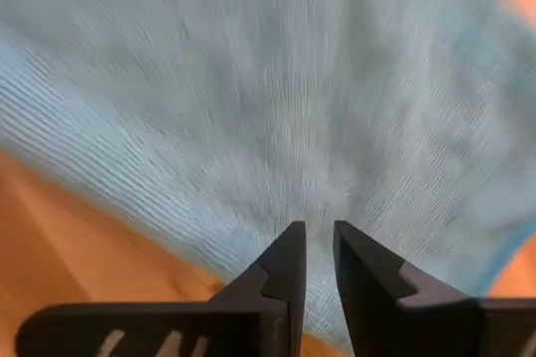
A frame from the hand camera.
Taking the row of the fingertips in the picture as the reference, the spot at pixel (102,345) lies below it.
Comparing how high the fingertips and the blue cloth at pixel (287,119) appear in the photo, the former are lower.
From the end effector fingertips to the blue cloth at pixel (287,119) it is 47 millimeters.
